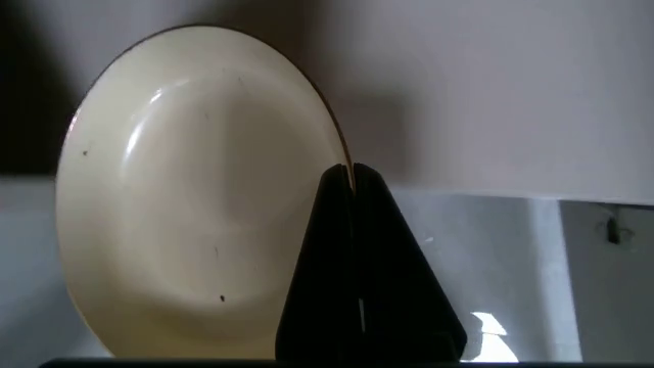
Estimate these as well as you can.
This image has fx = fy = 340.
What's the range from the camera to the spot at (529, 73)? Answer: 18.7 centimeters.
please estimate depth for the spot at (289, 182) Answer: 16.2 centimeters.
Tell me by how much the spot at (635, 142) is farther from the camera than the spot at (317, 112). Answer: 4.0 centimeters.
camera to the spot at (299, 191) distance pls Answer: 16.0 centimeters.
